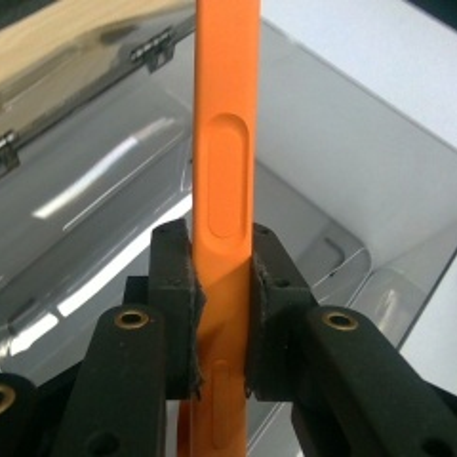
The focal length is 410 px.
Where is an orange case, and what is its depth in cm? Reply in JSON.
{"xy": [227, 19], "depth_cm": 8.1}
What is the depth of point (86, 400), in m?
0.054
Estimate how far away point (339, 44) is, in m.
0.384
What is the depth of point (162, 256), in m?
0.092
